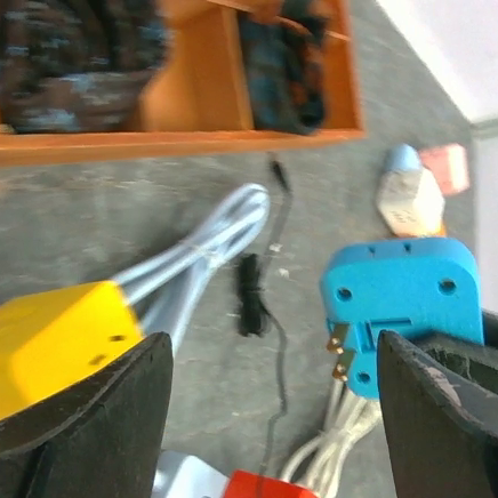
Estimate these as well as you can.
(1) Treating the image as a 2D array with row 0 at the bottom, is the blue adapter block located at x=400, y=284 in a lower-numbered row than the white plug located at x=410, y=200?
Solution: yes
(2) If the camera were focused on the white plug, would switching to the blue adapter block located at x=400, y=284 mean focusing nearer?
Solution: yes
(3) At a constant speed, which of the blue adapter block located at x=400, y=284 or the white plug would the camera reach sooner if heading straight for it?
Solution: the blue adapter block
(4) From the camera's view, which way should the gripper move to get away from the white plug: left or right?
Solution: left
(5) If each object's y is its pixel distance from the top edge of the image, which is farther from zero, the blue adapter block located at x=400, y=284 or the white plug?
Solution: the blue adapter block
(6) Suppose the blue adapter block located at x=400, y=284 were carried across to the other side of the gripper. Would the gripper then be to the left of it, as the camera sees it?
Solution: no
